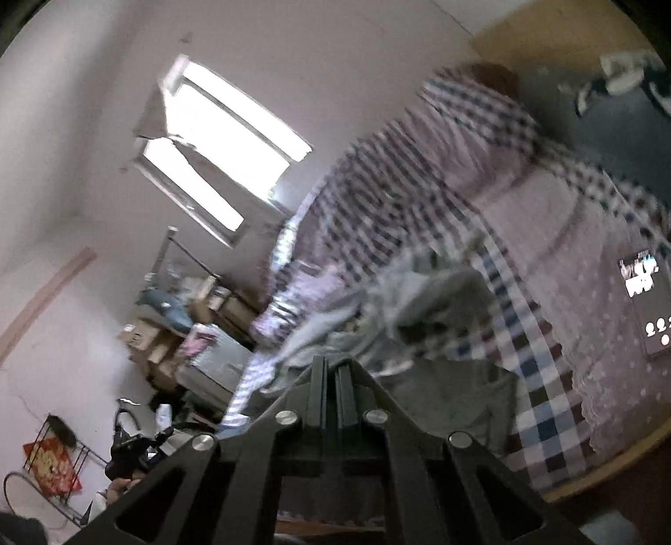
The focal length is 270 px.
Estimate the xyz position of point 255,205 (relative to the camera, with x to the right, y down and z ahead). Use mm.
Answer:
(-485, -417, 1568)

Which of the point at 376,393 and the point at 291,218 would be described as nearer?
the point at 376,393

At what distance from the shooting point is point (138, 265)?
207.4 cm

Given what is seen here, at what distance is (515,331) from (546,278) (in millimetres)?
117

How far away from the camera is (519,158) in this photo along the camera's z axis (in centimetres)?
61.8

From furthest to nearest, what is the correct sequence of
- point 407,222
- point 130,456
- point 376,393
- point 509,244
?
point 407,222 > point 509,244 > point 130,456 > point 376,393

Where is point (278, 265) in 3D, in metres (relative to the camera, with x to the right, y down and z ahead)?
(-0.295, -0.037, 1.388)

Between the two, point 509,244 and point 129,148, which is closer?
point 509,244

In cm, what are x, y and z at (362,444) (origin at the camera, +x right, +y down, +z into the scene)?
(0.8, 5.1, 6.9)

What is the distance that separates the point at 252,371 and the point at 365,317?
2.610ft

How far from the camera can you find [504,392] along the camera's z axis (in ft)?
0.988

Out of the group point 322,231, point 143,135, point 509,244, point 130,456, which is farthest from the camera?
point 143,135

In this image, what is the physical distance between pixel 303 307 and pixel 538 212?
3.020ft

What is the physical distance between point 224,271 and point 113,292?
126.6cm

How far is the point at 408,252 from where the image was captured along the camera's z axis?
0.869m

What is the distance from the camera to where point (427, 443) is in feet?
0.212

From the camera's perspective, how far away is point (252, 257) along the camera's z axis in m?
1.919

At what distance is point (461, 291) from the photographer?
465 mm

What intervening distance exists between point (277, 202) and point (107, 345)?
6.305ft

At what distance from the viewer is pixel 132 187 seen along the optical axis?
1.713 m

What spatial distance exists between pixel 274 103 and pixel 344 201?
81.0 centimetres

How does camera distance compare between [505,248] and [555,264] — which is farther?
[505,248]

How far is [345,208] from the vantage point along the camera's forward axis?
1.117 m
